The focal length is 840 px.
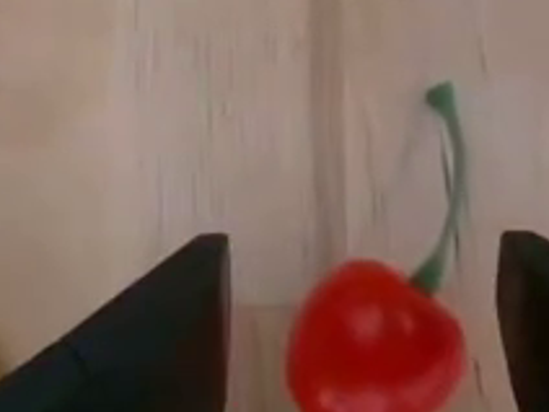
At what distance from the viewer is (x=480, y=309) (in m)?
0.130

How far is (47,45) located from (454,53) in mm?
77

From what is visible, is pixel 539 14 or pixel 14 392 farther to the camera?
pixel 539 14

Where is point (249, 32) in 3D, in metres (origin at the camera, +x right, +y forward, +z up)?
(-0.004, 0.148, 0.031)

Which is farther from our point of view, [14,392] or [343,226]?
[343,226]

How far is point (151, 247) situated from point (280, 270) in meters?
0.024

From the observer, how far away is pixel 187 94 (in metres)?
0.150

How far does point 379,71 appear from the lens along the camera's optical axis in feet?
0.460

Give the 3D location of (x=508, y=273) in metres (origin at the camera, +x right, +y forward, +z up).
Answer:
(0.028, 0.101, -0.008)

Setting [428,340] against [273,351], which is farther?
[273,351]

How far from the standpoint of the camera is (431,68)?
5.42 inches

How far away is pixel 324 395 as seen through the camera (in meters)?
0.118

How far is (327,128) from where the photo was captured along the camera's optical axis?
0.141 metres

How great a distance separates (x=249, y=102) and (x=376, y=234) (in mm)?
32

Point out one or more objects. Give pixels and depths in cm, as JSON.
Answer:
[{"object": "red cherry", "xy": [376, 348], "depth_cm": 11.6}]

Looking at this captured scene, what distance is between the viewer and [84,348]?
2.95 inches

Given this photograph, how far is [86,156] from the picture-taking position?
154 mm
